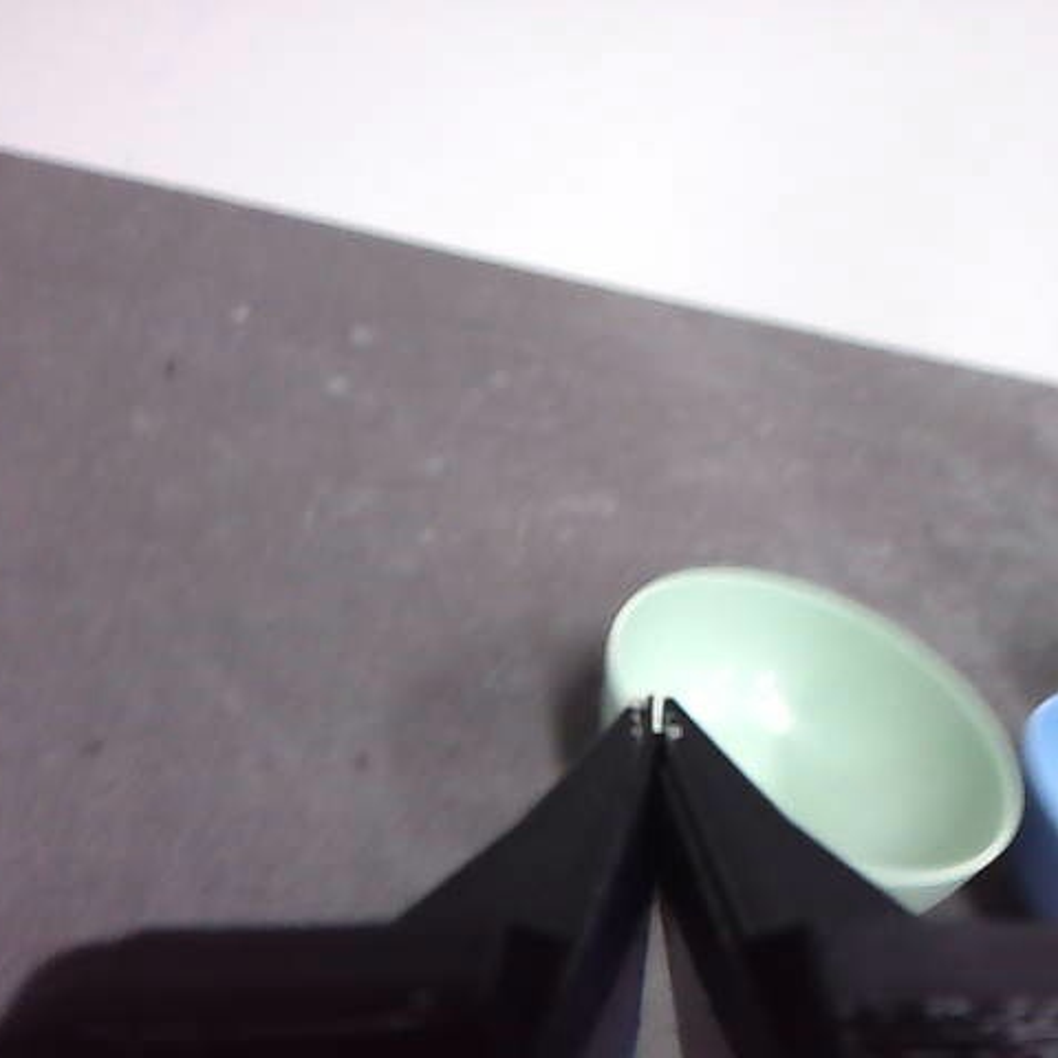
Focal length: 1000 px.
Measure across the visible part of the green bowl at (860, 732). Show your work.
Real size ≈ 13.4 cm
Edges: (633, 598), (1010, 834)
Apparent size = √((1010 - 633)² + (834 - 598)²) = 445 px
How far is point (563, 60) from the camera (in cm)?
71.4
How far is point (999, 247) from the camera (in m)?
0.916
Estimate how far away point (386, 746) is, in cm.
31.9
